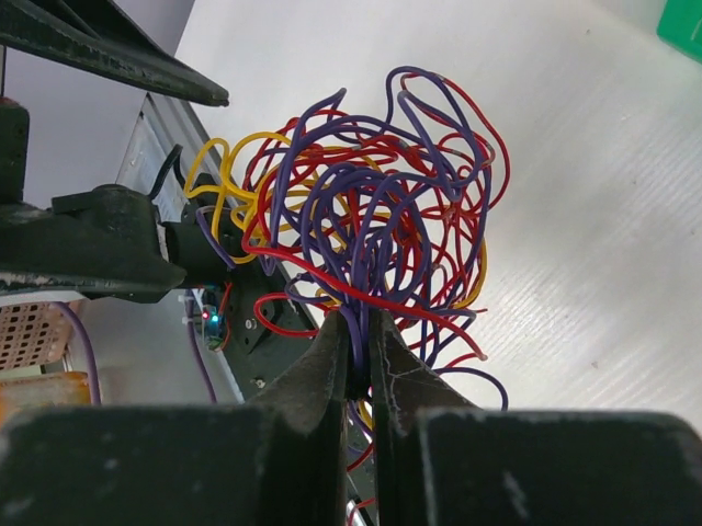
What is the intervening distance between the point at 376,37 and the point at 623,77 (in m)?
0.18

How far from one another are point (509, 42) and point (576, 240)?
0.403 feet

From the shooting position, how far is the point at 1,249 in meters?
0.16

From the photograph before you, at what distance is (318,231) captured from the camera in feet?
0.42

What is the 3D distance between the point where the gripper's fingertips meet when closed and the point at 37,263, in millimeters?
108

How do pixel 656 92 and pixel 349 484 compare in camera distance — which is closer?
pixel 656 92

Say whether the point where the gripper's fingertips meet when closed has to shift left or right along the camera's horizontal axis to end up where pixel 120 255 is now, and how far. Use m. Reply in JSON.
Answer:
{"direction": "left", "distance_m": 0.089}

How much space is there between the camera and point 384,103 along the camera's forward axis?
34.0 centimetres

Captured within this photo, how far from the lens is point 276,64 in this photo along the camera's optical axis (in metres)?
0.43

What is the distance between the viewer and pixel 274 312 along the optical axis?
410mm

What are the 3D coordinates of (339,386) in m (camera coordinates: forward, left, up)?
(0.088, 0.002, -0.023)

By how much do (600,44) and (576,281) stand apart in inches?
4.77

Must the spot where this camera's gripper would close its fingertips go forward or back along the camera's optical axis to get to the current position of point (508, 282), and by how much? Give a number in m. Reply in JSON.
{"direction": "forward", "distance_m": 0.119}

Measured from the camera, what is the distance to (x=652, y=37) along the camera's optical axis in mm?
219

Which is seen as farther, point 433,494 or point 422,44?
point 422,44

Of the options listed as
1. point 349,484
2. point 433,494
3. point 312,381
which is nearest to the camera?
point 433,494

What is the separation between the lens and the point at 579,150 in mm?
242

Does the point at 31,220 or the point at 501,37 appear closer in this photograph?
the point at 31,220

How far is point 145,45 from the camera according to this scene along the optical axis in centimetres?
16.1

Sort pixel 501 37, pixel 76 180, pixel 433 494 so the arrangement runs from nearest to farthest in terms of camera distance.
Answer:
pixel 433 494, pixel 501 37, pixel 76 180

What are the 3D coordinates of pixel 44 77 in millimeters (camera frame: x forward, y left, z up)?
(572, 365, 221)

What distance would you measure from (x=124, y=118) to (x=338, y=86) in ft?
1.36

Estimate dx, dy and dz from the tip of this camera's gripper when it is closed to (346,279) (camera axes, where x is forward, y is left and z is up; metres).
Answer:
(-0.021, 0.004, 0.013)

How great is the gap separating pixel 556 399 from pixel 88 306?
0.77 meters

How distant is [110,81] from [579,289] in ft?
2.02

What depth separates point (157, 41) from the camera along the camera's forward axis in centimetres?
60.0

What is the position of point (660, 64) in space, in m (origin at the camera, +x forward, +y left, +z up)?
(0.217, -0.146, 0.093)
